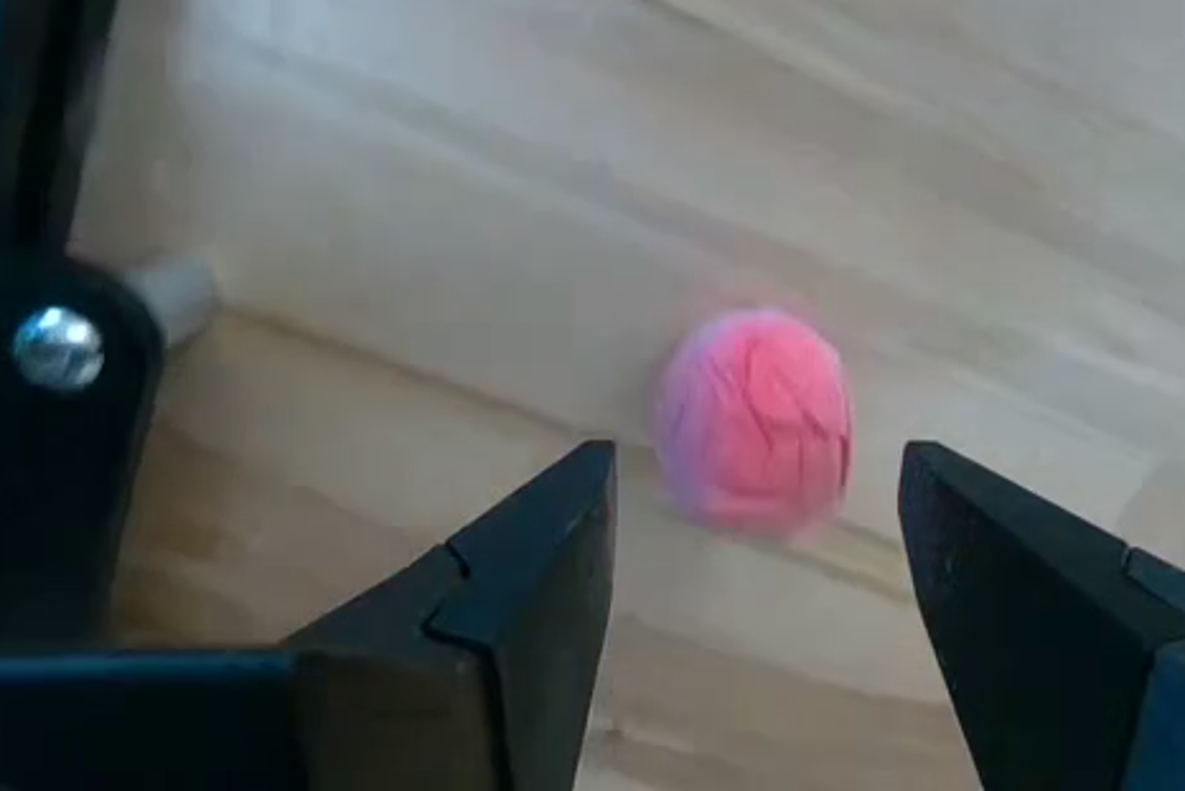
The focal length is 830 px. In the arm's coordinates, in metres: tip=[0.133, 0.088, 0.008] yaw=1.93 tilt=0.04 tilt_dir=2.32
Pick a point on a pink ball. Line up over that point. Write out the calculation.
Pink ball: pixel (753, 415)
Where the gripper would land: (776, 483)
Error right in the image ≈ -0.003 m
Error up in the image ≈ 0.010 m
Image right, in the arm's axes = (cos(yaw), sin(yaw)) = (cos(1.93), sin(1.93)) = (-0.352, 0.936)
Image up, in the arm's axes = (-sin(yaw), cos(yaw)) = (-0.936, -0.352)
Move = error right × image right + error up × image up = -0.003 × (-0.352, 0.936) + 0.010 × (-0.936, -0.352) = (-0.008, -0.006) m
Target = tip + move = (0.133, 0.088) + (-0.008, -0.006) = (0.125, 0.082) m
Length of the move = √((-0.008)² + (-0.006)²) = 0.010 m
Lined up already (within 0.02 m)? 0.010 < 0.02, so yes
